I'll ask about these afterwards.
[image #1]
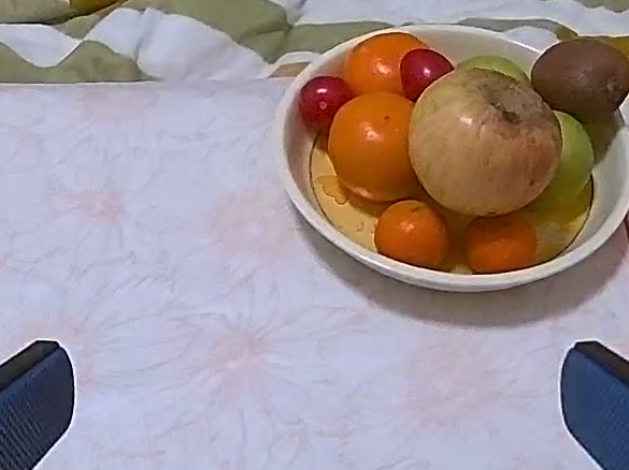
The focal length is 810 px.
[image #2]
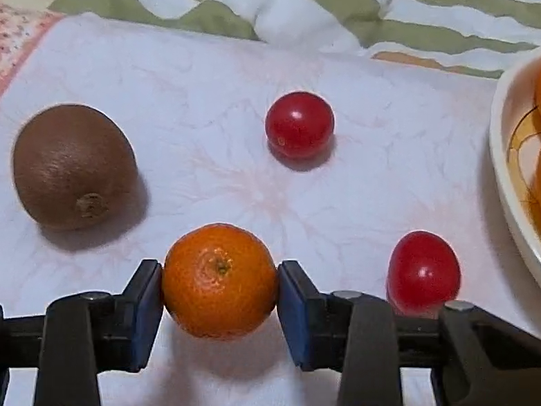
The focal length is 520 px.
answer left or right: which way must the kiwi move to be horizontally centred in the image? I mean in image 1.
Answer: left
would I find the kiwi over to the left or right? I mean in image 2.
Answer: left
